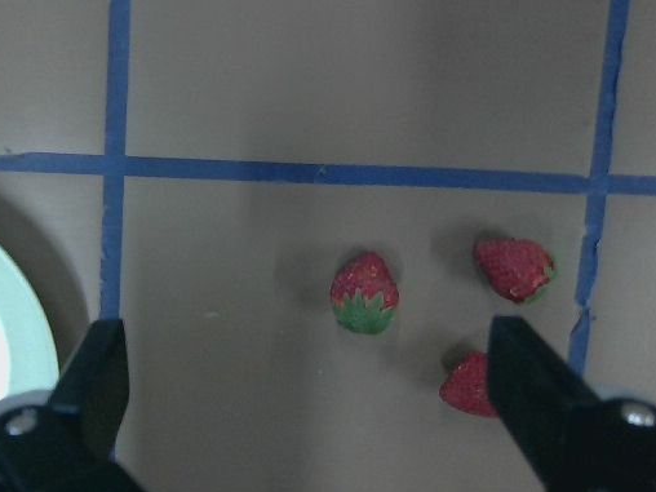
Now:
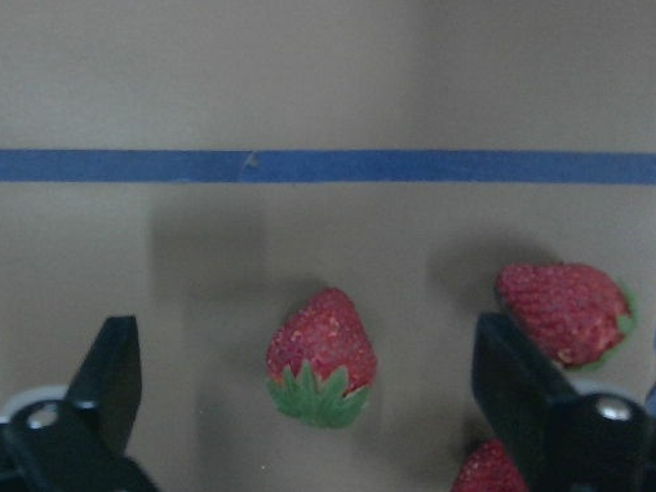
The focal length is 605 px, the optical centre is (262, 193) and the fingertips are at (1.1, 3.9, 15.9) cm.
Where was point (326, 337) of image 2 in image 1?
[370, 277]
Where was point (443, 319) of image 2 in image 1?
[440, 274]
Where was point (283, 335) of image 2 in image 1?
[342, 276]
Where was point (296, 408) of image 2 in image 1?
[351, 318]
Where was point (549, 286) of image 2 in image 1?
[505, 251]
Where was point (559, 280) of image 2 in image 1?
[511, 248]
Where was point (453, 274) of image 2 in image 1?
[446, 245]
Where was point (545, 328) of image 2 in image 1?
[502, 276]
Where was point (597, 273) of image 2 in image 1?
[534, 244]
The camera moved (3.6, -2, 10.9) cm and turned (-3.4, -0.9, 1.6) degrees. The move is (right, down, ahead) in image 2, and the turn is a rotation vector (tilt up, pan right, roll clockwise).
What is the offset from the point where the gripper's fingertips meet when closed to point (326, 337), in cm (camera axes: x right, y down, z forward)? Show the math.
Same point in image 1: (370, 277)
Lens distortion: small
Corrected for the turn = (370, 277) rotated by (3.4, 0.9, -1.6) degrees = (381, 238)
Shift in y = 238 − 337 = -99 px
Pixels from centre = 238 − 193 = 45 px
Depth = (focal length × move down − pixels from centre × move ahead) / shift = (605 × (-2) − 45 × 10.9) / (-99) = (-1210 − 490.5) / (-99) = -1700.5 / (-99) = 17.2 cm
Right of the camera = (x − centre x) × depth / focal length = (326 − 262) × 17.2 / 605 = 1.8 cm
Down from the camera = (y − centre y) × depth / focal length = (337 − 193) × 17.2 / 605 = 4.1 cm
Offset = (right, down, depth) − fingertips = (1.8, 4.1, 17.2) − (1.1, 3.9, 15.9) = (0.7, 0.2, 1.3) cm
Between the fingers? maybe
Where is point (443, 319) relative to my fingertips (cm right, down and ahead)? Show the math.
Same point in image 1: (440, 274)
Lens distortion: small
Corrected for the turn = (440, 274) rotated by (3.4, 0.9, -1.6) degrees = (451, 233)
Shift in y = 233 − 319 = -86 px
Pixels from centre = 233 − 193 = 40 px
Depth = (focal length × move down − pixels from centre × move ahead) / shift = (605 × (-2) − 40 × 10.9) / (-86) = (-1210 − 436) / (-86) = -1646 / (-86) = 19.1 cm
Right of the camera = (x − centre x) × depth / focal length = (443 − 262) × 19.1 / 605 = 5.7 cm
Down from the camera = (y − centre y) × depth / focal length = (319 − 193) × 19.1 / 605 = 4.0 cm
Offset = (right, down, depth) − fingertips = (5.7, 4.0, 19.1) − (1.1, 3.9, 15.9) = (4.6, 0.1, 3.2) cm
Between the fingers? no
